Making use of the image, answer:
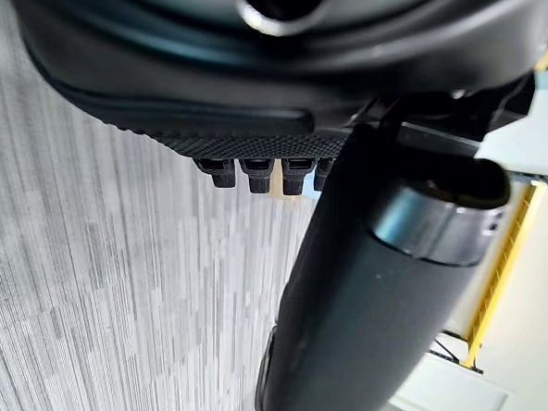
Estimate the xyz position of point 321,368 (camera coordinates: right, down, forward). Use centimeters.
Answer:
(1.1, 3.7, 6.3)

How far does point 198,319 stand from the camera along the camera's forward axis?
123.3 centimetres

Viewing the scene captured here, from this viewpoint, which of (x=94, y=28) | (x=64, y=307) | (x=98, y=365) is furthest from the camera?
(x=98, y=365)

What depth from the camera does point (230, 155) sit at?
10.7 cm

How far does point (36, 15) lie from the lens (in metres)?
0.045

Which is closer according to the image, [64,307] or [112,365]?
[64,307]

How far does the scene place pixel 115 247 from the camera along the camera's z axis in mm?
796

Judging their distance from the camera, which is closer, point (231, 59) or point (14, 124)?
point (231, 59)

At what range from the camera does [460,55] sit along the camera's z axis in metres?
0.044

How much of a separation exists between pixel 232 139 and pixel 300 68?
0.040m

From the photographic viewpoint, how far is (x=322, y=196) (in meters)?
0.062

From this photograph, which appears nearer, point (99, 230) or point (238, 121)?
point (238, 121)

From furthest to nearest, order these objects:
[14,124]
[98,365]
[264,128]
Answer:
[98,365] → [14,124] → [264,128]

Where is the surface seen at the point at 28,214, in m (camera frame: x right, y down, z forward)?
(-0.518, 0.019, 0.602)

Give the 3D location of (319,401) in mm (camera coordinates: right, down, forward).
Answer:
(11, 48, 67)

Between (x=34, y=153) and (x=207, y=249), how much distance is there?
2.233ft

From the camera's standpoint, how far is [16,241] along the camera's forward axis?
594 mm

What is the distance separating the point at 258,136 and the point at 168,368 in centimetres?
133.1

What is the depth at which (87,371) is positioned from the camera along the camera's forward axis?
81.2 centimetres

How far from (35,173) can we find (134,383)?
803 millimetres

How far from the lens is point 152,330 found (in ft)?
3.276

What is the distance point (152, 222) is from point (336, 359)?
0.913m

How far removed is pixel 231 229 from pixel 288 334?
123.1 cm
